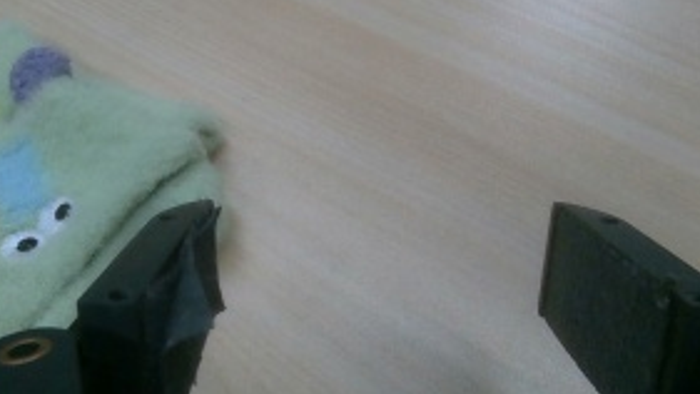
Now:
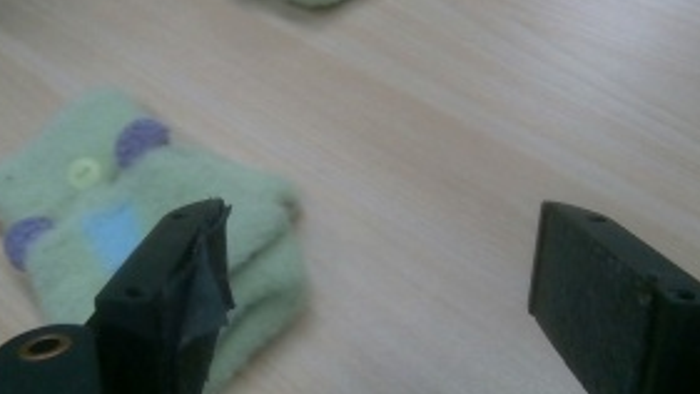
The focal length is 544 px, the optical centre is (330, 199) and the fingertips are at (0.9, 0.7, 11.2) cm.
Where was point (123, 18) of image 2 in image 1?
out of view
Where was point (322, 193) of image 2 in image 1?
[245, 121]
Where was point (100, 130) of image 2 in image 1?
out of view
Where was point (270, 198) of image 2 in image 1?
[183, 124]
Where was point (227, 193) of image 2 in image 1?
[136, 122]
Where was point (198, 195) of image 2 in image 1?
[102, 126]
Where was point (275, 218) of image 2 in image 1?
[187, 143]
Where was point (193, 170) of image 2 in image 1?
[96, 99]
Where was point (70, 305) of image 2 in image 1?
out of view
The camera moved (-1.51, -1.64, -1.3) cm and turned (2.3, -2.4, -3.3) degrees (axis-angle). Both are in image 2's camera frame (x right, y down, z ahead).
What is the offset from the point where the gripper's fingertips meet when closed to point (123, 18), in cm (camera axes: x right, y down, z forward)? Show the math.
Same point in image 1: out of view, so can't triangulate
Estimated depth ≈ 24.4 cm
Right of the camera = (x - centre x) * depth / focal length = (123 - 330) * 24.4 / 544 = -9.3 cm
Down from the camera = (y - centre y) * depth / focal length = (18 - 199) * 24.4 / 544 = -8.1 cm
Offset = (right, down, depth) - fingertips = (-9.3, -8.1, 24.4) - (0.9, 0.7, 11.2) = (-10.2, -8.8, 13.2) cm
Between the fingers? no
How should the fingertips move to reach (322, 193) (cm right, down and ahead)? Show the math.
Same point in image 1: (245, 121)
Lens distortion: small
Without the rotation = (245, 121) rotated by (-2.3, 2.4, 3.3) degrees = (273, 139)
Parallax in y = 139 - 193 = -54 px
Pixels from centre = 139 - 199 = -60 px
Depth = (focal length * move down - pixels from centre * move ahead) / parallax = (544 * (-1.64) - (-60) * (-1.3)) / (-54) = (-892.16 - 78) / (-54) = -970.16 / (-54) = 18.0 cm
Right of the camera = (x - centre x) * depth / focal length = (322 - 330) * 18.0 / 544 = -0.3 cm
Down from the camera = (y - centre y) * depth / focal length = (193 - 199) * 18.0 / 544 = -0.2 cm
Offset = (right, down, depth) - fingertips = (-0.3, -0.2, 18.0) - (0.9, 0.7, 11.2) = (-1.2, -0.9, 6.8) cm
Between the fingers? no
